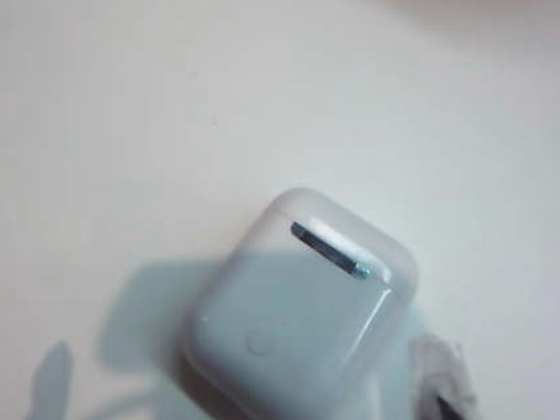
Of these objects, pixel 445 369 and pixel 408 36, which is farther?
pixel 408 36

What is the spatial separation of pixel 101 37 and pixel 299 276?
0.392 feet

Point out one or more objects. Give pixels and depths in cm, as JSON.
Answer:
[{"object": "case", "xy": [301, 307], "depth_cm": 14.2}, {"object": "bench", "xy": [42, 89], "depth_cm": 19.8}]

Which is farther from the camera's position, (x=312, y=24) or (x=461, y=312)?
(x=312, y=24)

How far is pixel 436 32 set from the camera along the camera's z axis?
20.1 centimetres

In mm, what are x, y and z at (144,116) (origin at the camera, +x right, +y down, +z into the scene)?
(-44, -30, 191)

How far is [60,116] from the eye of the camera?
19.3 centimetres

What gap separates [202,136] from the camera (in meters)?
0.188

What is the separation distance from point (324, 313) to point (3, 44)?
152 millimetres

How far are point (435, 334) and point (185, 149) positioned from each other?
0.089 m

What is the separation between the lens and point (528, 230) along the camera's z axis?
17.1 cm

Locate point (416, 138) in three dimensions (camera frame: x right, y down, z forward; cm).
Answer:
(4.1, -2.2, 18.4)

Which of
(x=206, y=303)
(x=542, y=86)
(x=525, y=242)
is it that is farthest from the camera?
(x=542, y=86)

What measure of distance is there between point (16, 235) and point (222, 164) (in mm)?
65

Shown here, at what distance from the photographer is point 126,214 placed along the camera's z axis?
6.97 inches

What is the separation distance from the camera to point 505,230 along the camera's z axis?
17.1 centimetres

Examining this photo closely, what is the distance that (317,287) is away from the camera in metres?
0.144

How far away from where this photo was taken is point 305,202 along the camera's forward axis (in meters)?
0.155
